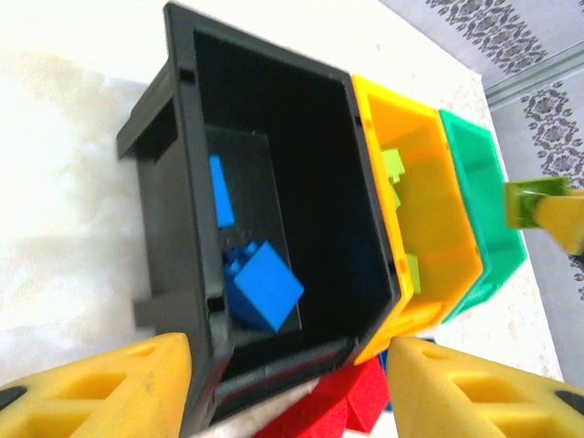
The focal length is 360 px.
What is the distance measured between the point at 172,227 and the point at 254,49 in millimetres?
95

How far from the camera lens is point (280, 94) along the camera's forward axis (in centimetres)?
21.7

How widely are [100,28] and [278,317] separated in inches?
7.68

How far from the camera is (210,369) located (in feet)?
0.393

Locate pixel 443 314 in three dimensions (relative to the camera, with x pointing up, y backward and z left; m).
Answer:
(-0.076, -0.293, -0.129)

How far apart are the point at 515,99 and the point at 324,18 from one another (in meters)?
0.557

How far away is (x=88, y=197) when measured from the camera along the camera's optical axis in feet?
0.595

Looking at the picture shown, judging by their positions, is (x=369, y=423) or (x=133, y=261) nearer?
(x=133, y=261)

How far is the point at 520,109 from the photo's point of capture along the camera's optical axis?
0.722 meters

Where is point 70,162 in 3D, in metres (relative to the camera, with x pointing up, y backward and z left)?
(0.030, -0.180, 0.109)

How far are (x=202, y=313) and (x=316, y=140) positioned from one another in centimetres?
14.6

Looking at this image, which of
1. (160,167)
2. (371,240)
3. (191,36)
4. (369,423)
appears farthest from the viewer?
(369,423)

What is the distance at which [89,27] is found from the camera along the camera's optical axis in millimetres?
204

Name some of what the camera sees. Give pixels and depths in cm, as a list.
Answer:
- black bin [182, 137]: 13.3 cm

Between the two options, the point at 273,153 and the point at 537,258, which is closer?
the point at 273,153

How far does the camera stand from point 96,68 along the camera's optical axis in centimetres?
20.0

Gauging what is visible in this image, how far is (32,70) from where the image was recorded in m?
0.179

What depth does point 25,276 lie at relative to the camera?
0.513ft
